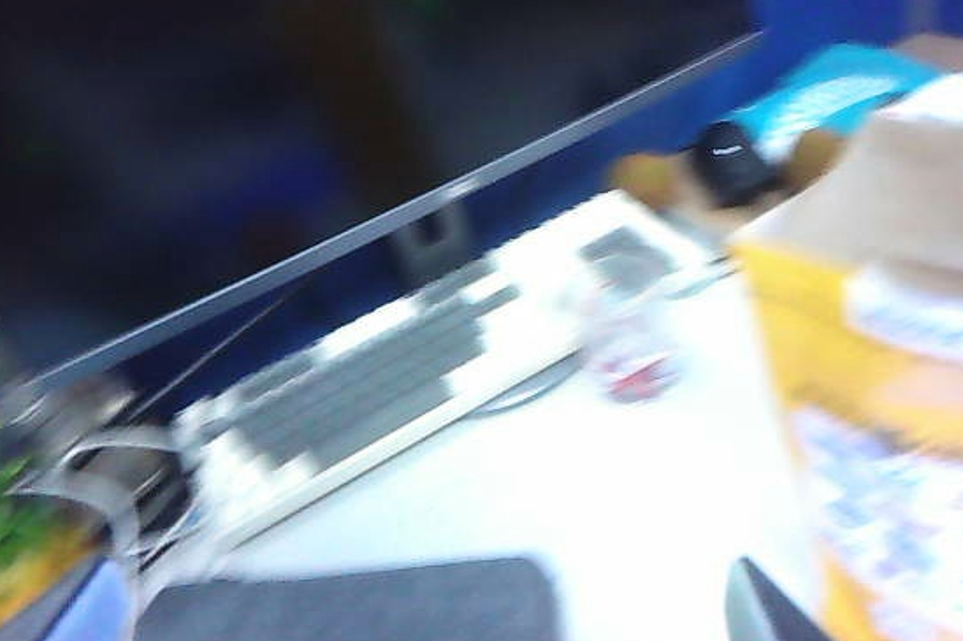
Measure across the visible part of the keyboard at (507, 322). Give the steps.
Physical span ~ 43.6 cm
Endpoints: (199, 482), (678, 235)
Span in the image = sqrt((678 - 199)**2 + (482 - 235)**2) = 539 px
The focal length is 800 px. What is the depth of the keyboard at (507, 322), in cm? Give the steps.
Depth = focal length * physical span / span in the image = 800 * 43.6 / 539 = 64.7 cm
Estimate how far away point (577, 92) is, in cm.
61.4
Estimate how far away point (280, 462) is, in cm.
59.1
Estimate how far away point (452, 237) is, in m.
0.722
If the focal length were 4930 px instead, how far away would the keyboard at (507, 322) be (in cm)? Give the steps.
Depth = focal length * physical span / span in the image = 4930 * 43.6 / 539 = 398.8 cm
